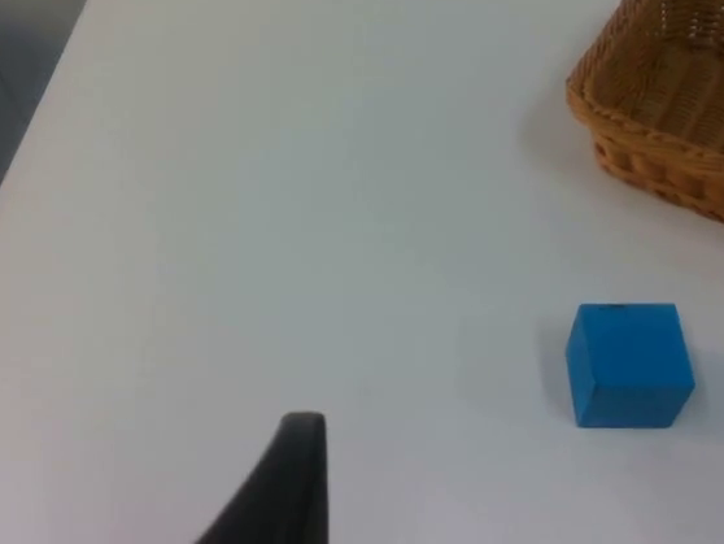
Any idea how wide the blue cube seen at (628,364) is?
2.6 inches
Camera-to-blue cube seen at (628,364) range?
15.9 inches
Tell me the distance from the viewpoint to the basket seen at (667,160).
18.6 inches
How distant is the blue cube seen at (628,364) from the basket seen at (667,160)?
5.4 inches
